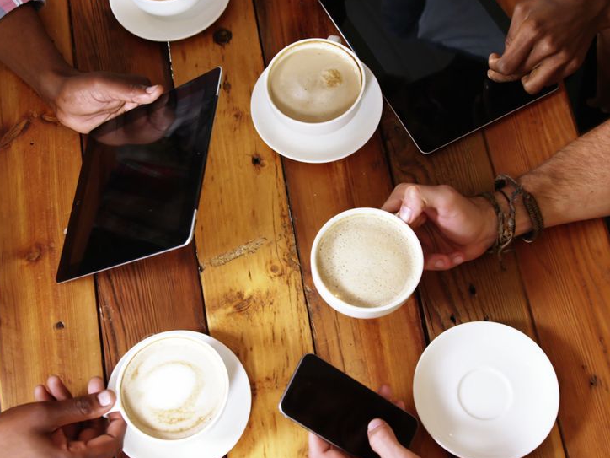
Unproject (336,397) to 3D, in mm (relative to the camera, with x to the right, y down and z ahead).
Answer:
(43, 232, 872)

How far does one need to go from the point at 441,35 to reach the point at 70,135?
0.66 meters

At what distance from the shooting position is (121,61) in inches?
43.9

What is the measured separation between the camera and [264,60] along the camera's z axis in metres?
1.10

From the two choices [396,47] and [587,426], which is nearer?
[587,426]

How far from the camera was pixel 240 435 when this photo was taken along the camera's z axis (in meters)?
0.90

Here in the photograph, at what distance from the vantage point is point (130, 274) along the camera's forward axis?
100 centimetres

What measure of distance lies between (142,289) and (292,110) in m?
0.37

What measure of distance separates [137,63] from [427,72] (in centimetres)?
51

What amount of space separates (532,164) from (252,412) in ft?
1.99

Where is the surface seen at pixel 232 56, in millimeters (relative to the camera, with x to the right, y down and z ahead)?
(-127, -302, 1106)

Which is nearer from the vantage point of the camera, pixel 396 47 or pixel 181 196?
pixel 181 196

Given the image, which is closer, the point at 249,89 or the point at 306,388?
the point at 306,388

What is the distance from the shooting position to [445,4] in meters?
1.12

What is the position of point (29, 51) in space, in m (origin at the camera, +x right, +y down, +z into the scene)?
(-0.48, -0.31, 1.08)

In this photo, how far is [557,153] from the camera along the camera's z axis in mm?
1036

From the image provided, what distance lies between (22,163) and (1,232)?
0.12 meters

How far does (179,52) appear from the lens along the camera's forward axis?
1114 mm

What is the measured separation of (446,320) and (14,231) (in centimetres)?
71

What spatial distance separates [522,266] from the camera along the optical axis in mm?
1006

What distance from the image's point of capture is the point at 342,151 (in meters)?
1.02
